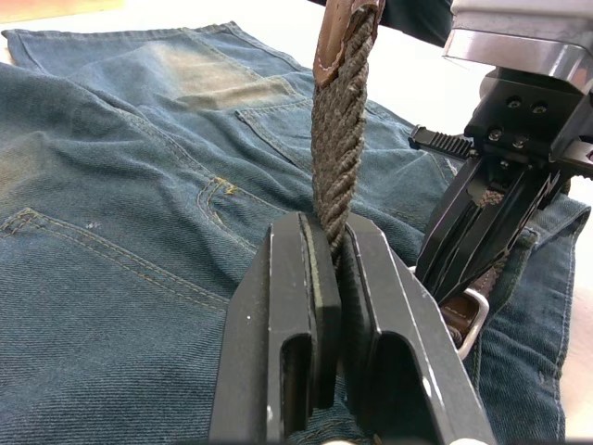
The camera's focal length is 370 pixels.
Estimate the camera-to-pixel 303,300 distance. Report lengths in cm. 6.1
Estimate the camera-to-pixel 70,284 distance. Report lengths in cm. 17.8
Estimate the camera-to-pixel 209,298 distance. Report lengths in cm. 18.5
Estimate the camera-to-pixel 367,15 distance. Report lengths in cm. 7.8
